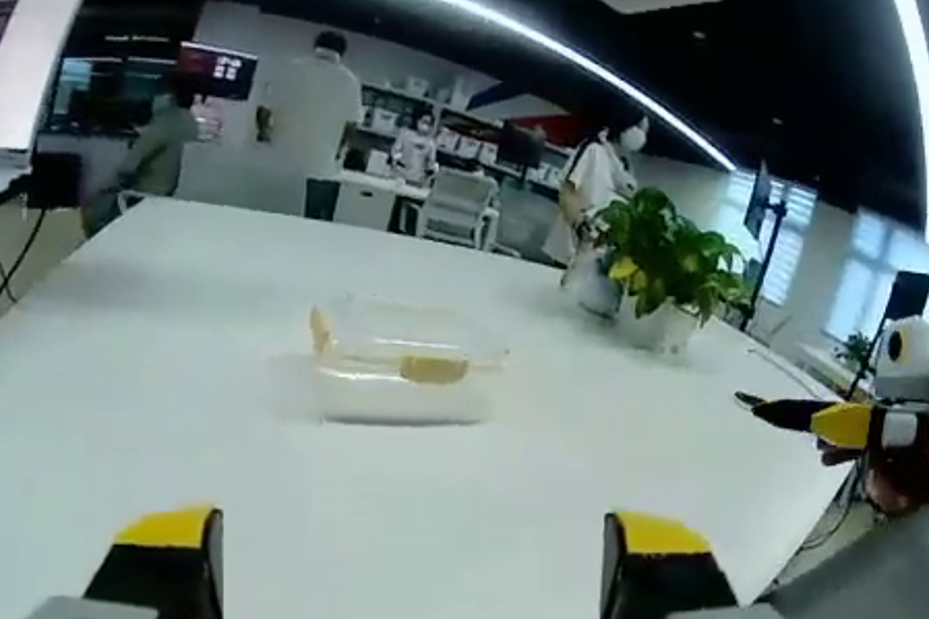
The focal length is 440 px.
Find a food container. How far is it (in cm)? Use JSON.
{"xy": [396, 363], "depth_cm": 35.2}
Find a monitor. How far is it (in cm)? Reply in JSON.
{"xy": [222, 73], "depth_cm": 259.3}
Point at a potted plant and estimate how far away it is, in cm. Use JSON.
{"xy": [673, 266], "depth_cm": 76.1}
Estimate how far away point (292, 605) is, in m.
0.191
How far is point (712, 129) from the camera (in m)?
4.307
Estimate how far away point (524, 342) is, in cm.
67.3
